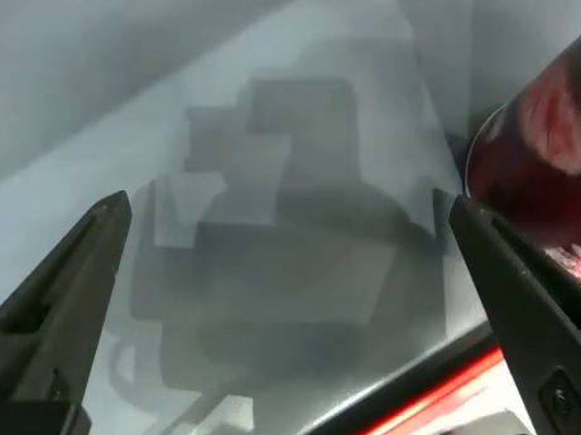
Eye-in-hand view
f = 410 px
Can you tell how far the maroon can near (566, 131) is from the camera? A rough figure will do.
approx. 4 in

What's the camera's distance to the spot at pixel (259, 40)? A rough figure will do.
approx. 6 in

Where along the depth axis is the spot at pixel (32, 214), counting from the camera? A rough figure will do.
approx. 6 in

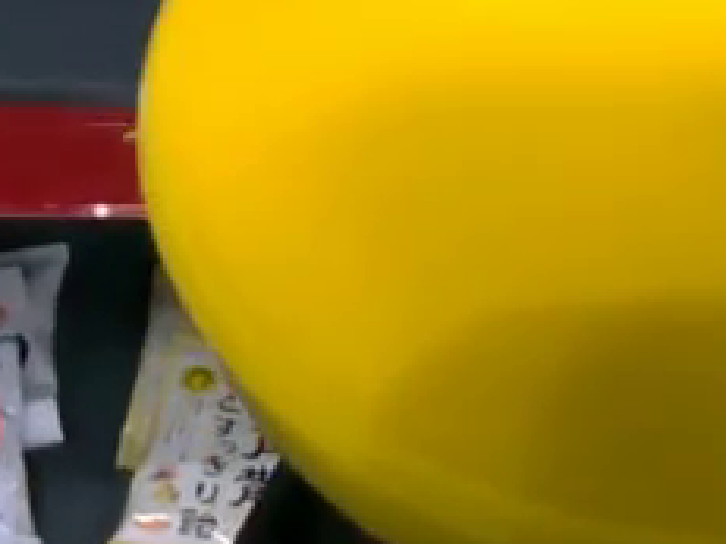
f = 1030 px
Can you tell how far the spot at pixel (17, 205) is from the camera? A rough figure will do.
approx. 16 in

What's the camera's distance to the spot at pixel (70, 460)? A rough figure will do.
approx. 30 in

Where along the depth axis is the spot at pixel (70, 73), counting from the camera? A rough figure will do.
approx. 15 in

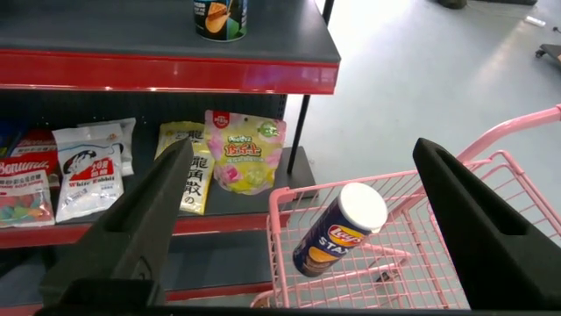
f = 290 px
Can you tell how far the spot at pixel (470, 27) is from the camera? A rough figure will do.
approx. 111 in

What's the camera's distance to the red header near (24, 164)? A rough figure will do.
approx. 25 in

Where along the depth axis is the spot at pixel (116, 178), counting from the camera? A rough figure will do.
approx. 26 in

